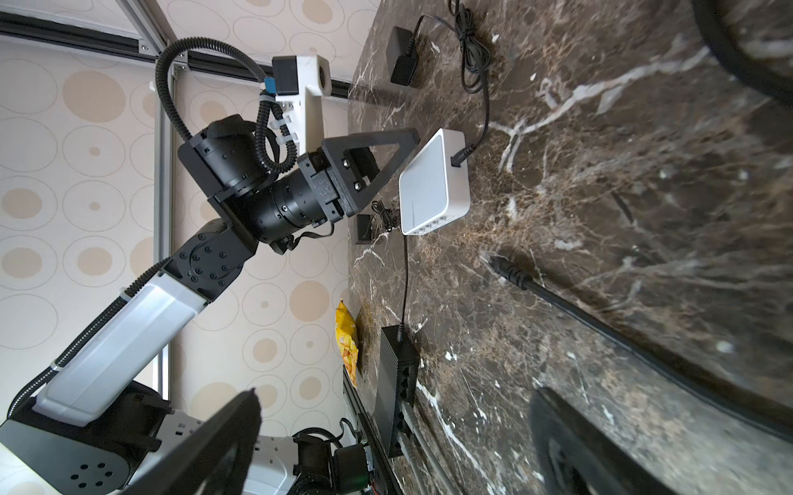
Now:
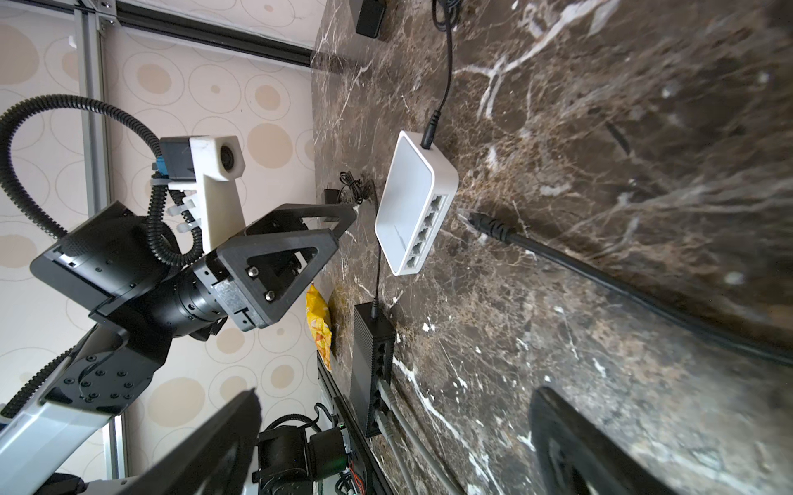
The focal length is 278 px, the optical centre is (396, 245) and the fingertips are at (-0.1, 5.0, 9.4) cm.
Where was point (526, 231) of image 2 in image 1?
[542, 278]
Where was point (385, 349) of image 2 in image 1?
[410, 373]
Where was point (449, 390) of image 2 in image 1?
[469, 419]
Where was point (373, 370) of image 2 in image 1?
[397, 392]
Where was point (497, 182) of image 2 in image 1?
[516, 230]
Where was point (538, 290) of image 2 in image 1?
[552, 334]
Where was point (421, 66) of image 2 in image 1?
[449, 115]
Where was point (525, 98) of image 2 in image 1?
[542, 159]
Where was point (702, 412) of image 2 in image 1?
[700, 468]
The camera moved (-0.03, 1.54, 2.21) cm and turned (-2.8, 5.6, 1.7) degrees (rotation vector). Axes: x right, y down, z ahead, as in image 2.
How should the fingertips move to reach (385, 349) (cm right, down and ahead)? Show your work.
Same point in image 1: (410, 373)
Lens distortion: small
With the camera's turn undone = (410, 373) rotated by (2.8, -5.6, -1.7) degrees = (386, 357)
Disparity in y = 357 - 349 = 8 px, too small to triangulate
Estimated depth ~ 31.1 cm
Right of the camera ~ -1.2 cm
Down from the camera ~ 11.0 cm
Offset = (right, down, depth) - fingertips = (-1.2, 11.0, 31.1) - (-0.1, 5.0, 9.4) = (-1.1, 6.0, 21.7) cm
Between the fingers? no
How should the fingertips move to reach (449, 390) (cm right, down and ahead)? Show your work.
Same point in image 1: (469, 419)
Lens distortion: small
With the camera's turn undone = (469, 419) rotated by (2.8, -5.6, -1.7) degrees = (444, 396)
Disparity in y = 396 - 390 = 6 px, too small to triangulate
Estimated depth ~ 22.4 cm
Right of the camera ~ 4.2 cm
Down from the camera ~ 11.0 cm
Offset = (right, down, depth) - fingertips = (4.2, 11.0, 22.4) - (-0.1, 5.0, 9.4) = (4.3, 6.0, 13.0) cm
Between the fingers? no
